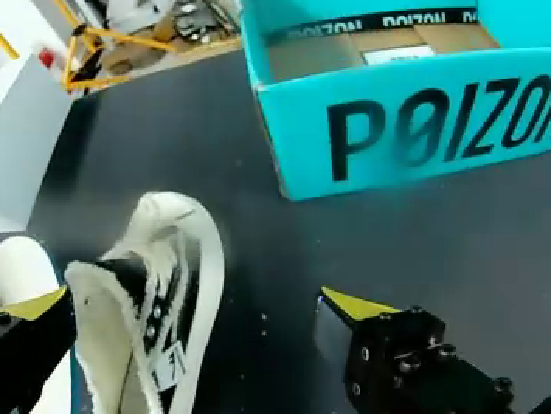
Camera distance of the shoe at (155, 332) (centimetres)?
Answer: 21.8
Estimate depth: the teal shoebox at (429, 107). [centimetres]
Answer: 23.4
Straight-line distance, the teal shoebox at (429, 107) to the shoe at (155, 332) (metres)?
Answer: 0.270
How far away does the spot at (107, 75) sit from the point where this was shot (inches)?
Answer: 72.3
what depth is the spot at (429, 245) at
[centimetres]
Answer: 29.6
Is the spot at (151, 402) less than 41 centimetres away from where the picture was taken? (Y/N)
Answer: Y
